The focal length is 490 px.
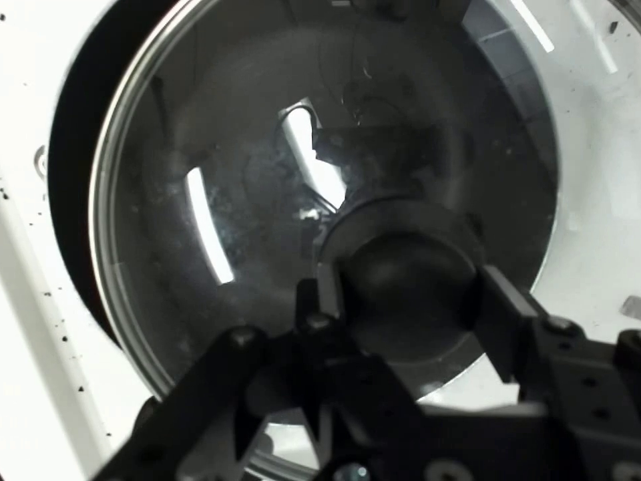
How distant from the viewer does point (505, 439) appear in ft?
0.296

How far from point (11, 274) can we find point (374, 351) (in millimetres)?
333

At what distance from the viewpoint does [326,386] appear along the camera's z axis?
0.328ft

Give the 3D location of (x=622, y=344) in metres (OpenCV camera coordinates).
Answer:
(0.074, 0.025, 0.121)

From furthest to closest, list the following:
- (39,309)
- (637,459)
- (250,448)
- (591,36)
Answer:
(39,309)
(591,36)
(250,448)
(637,459)

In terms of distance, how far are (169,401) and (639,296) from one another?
1.202ft

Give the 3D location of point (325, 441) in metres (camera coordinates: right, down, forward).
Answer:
(0.001, 0.044, 0.107)

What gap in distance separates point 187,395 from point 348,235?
80 mm

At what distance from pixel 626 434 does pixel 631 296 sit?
1.054 ft

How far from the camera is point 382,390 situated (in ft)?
0.306

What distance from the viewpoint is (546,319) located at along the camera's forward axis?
13.0 centimetres

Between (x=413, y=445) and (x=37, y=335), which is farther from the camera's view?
(x=37, y=335)

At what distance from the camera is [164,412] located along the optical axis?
92 millimetres

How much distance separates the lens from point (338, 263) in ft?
0.528

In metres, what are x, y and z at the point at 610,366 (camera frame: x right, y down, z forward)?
(0.060, 0.026, 0.103)

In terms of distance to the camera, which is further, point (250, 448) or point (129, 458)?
point (250, 448)

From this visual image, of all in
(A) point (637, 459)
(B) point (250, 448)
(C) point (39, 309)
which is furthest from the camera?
(C) point (39, 309)

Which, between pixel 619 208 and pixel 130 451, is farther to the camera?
pixel 619 208

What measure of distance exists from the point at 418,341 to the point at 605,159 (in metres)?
0.253

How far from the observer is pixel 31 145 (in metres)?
0.343

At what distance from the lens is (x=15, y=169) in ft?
1.149

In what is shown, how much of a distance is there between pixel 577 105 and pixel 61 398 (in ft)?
1.466

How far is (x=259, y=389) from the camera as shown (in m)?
0.112
